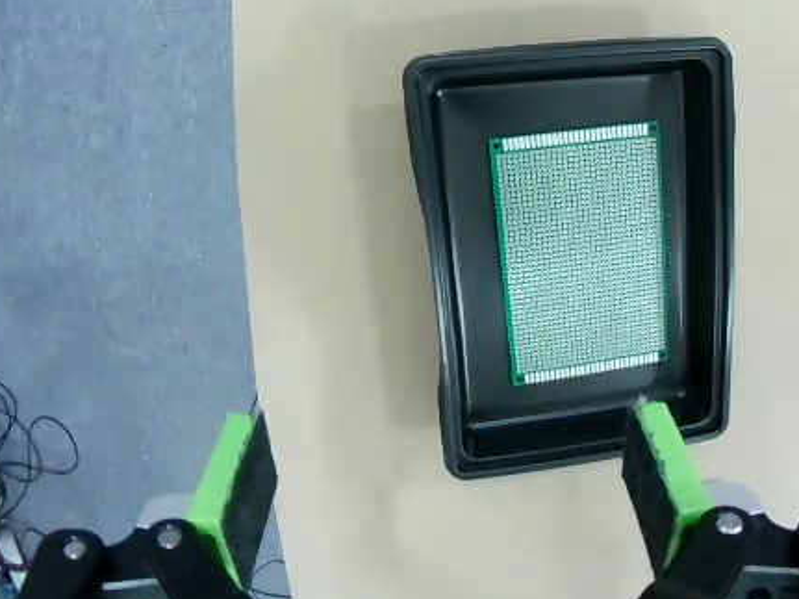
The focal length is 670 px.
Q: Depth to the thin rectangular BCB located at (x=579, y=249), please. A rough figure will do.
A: 12 inches
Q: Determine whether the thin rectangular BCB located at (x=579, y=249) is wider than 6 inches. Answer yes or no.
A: no
